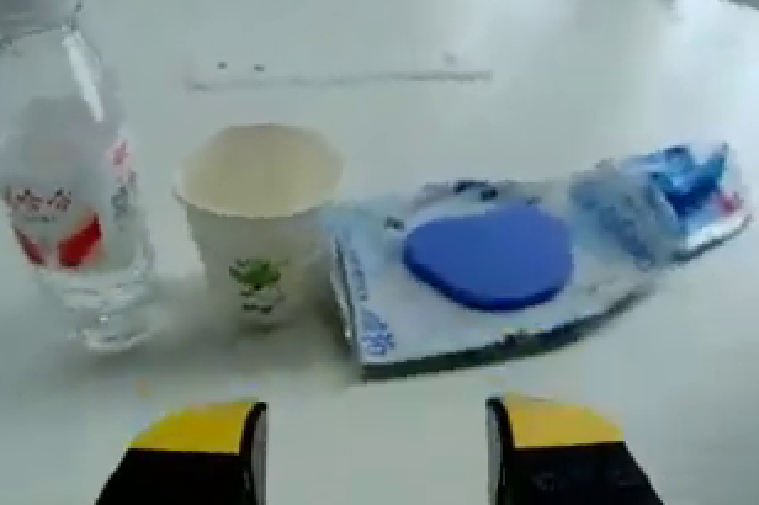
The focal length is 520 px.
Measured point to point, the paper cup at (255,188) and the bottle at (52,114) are 4.5 in apart.
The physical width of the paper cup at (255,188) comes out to 2.3 in.
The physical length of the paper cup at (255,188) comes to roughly 3.7 in.
